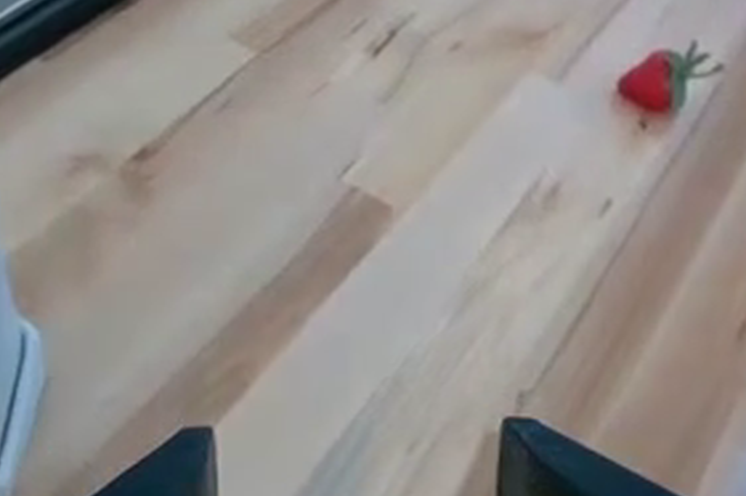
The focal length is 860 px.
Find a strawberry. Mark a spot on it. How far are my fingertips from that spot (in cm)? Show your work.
Where the fingertips would meet: at (354, 461), depth ≈ 11.0 cm
Strawberry: at (651, 88), depth ≈ 49.9 cm
Ahead = object depth - fingertip depth = 49.9 - 11.0 = 38.9 cm
Right of the fingertips ≈ 21.0 cm
Down from the fingertips ≈ -14.9 cm
Straight-line distance = sqrt(ahead^2 + right^2 + down^2) = sqrt(38.9^2 + 21.0^2 + (-14.9)^2) = 46.6 cm
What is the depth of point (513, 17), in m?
0.553
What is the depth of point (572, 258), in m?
0.432
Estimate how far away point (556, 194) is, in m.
0.459
